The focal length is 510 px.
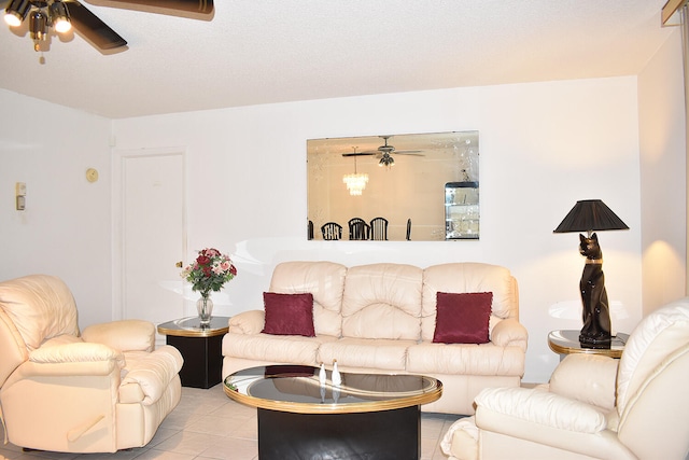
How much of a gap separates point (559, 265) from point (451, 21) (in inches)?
93.3

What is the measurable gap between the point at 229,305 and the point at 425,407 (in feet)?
8.22

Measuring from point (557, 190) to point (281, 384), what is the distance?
2.94m

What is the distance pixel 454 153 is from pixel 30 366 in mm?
3612

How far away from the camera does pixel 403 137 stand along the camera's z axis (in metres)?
4.79

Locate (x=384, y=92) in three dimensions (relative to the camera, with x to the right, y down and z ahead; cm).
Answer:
(38, -129, 477)

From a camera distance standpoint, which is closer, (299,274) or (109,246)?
(299,274)

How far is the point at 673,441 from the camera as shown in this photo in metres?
1.79

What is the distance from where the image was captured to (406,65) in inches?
157

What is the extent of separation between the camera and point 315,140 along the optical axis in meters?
5.05

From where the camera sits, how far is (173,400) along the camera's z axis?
11.1 ft

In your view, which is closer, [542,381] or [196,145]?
[542,381]

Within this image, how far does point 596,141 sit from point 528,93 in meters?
0.71

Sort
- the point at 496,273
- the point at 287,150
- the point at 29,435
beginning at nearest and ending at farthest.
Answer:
the point at 29,435 → the point at 496,273 → the point at 287,150

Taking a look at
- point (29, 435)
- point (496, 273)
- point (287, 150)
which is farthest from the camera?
point (287, 150)

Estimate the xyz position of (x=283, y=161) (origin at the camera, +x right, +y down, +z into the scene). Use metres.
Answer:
(-0.62, -0.70, 5.18)

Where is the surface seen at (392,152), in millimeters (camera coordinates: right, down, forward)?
(452, -732, 4812)

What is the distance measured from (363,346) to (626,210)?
2.49 m

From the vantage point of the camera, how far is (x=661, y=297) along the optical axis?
370cm

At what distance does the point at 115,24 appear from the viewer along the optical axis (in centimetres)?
314

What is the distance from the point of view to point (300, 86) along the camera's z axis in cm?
456

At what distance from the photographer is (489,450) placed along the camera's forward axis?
6.88ft

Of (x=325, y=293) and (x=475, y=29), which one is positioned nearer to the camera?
(x=475, y=29)
